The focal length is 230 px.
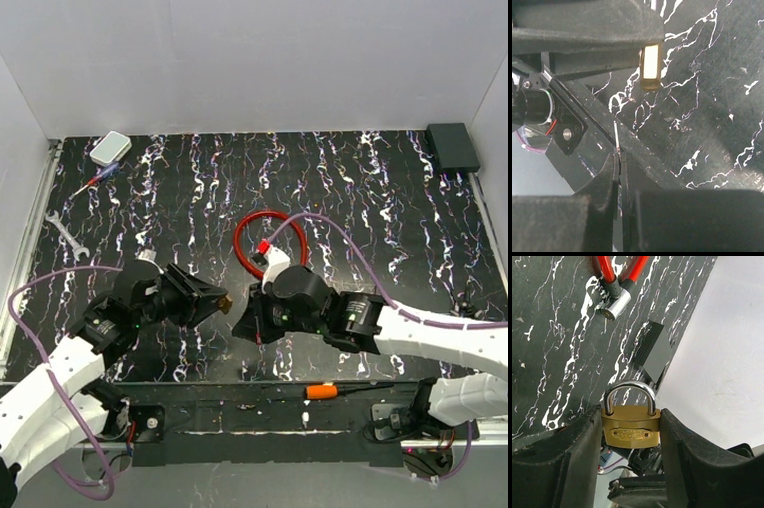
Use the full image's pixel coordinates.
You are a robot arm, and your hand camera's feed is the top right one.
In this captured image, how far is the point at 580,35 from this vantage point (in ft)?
0.347

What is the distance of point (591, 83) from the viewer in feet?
1.168

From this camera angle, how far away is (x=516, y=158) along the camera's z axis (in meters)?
0.485

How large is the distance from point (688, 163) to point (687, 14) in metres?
0.174

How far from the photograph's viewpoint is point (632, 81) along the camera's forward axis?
31.5 centimetres

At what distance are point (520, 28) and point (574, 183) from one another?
319mm

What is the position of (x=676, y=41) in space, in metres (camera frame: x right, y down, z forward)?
(0.045, -0.102, 0.278)

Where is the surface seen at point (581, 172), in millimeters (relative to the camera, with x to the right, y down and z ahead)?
(-93, 78, 373)

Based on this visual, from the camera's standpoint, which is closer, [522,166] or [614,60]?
[614,60]

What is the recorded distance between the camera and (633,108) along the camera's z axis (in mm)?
315

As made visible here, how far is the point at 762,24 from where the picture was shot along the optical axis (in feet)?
0.757

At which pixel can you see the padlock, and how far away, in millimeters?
[650, 65], 118 millimeters

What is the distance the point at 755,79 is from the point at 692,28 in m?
0.092

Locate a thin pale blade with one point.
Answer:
[616, 137]

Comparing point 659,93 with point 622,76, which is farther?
point 622,76

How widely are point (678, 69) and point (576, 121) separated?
0.613 ft

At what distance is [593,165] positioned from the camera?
0.361m

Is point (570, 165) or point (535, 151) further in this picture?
point (535, 151)

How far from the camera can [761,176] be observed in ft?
0.771
